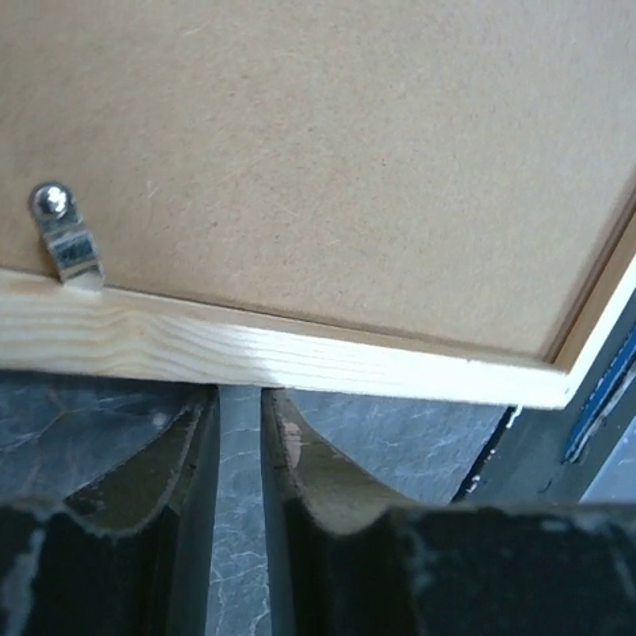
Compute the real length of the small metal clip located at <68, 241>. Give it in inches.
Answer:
0.9 in
